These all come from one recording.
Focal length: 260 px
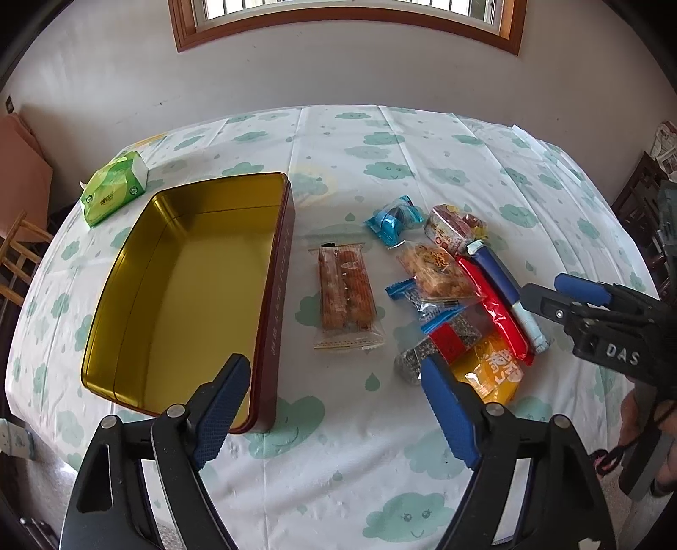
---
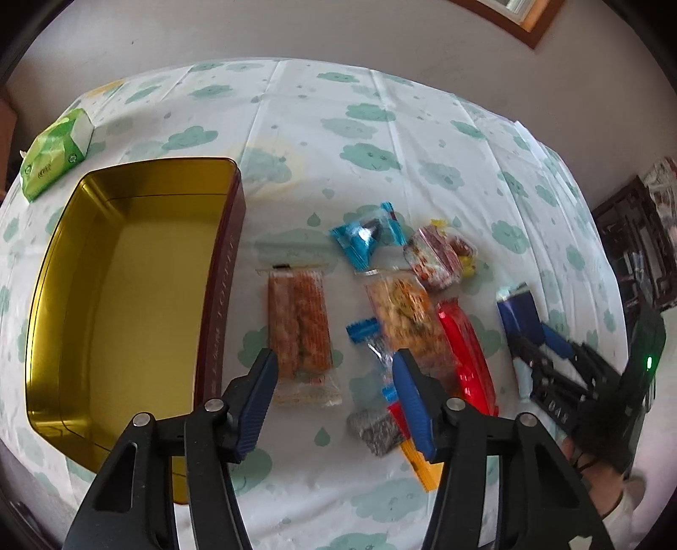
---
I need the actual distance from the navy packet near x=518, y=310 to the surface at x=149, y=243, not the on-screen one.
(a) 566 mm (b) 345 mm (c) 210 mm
b

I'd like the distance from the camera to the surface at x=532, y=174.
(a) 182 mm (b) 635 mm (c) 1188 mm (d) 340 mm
d

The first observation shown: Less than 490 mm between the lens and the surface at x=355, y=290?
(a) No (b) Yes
b

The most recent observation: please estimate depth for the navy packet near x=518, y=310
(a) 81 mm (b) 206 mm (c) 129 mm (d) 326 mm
b

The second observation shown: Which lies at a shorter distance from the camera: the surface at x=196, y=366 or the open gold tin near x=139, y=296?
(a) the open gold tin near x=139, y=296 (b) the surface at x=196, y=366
b

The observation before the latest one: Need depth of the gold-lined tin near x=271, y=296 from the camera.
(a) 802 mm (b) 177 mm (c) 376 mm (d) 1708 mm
b

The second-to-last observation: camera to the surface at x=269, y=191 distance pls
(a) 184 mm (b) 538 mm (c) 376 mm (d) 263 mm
d

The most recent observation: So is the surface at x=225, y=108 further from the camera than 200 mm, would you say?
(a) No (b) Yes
b

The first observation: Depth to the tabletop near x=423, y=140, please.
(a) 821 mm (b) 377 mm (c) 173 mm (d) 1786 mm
b

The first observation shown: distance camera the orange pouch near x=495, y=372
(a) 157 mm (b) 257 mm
a

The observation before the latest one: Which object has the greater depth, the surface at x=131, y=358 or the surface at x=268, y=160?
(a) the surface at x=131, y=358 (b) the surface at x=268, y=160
b

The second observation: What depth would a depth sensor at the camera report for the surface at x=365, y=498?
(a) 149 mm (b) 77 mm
a

